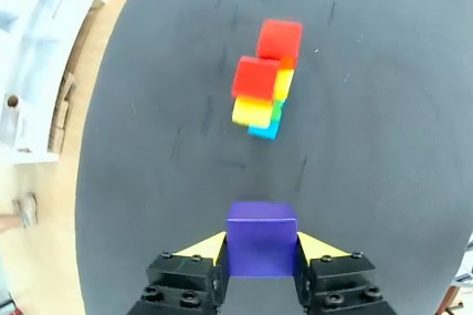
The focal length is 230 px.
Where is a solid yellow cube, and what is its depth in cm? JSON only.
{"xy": [251, 112], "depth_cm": 19.2}
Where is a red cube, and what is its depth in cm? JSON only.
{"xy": [280, 37], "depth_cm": 16.4}
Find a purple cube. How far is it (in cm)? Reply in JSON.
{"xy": [261, 237], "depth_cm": 10.0}
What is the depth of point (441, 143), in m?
0.263
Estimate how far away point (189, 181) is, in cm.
29.0
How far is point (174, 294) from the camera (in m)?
0.064
